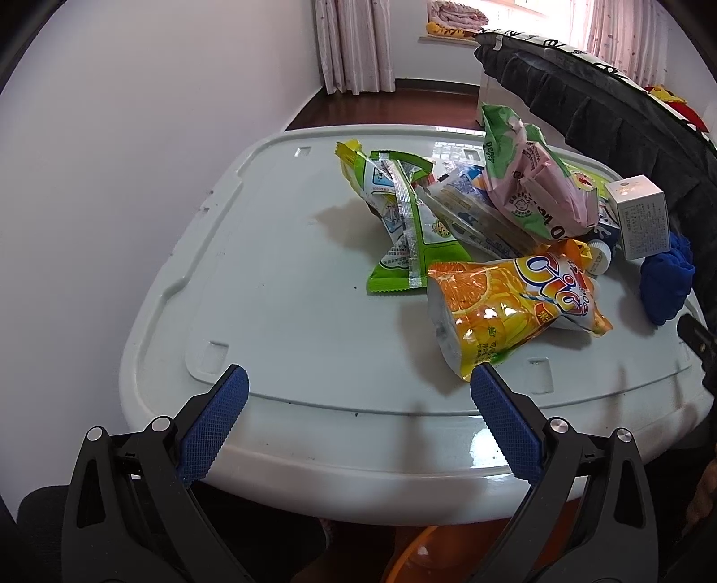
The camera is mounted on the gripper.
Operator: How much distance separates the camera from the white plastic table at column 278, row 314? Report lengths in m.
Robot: 0.191 m
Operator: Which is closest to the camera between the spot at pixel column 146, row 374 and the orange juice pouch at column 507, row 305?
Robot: The orange juice pouch at column 507, row 305
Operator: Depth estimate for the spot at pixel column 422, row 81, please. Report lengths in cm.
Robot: 151.9 cm
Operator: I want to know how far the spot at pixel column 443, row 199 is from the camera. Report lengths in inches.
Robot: 7.2 in
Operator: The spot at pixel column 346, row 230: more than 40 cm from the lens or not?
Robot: No
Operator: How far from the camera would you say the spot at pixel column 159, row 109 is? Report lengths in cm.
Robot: 37.3 cm
